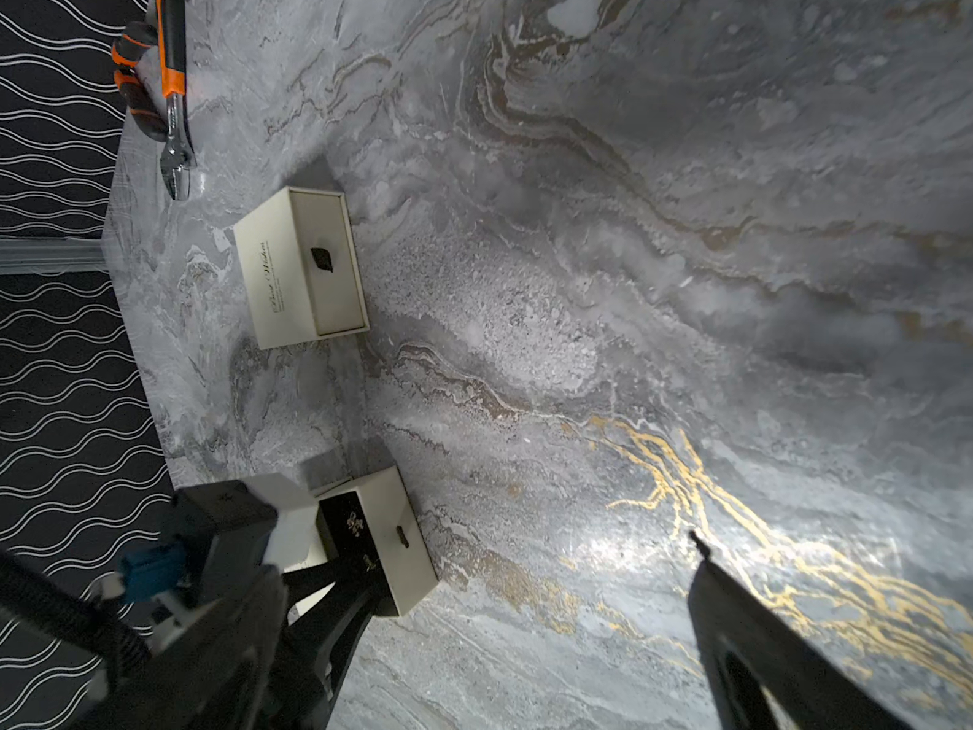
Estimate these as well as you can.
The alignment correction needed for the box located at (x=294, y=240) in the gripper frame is 11 centimeters to the left and 4 centimeters up.
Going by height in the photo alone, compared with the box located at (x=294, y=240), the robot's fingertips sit lower.
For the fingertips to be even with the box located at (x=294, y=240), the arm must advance 16 centimeters.
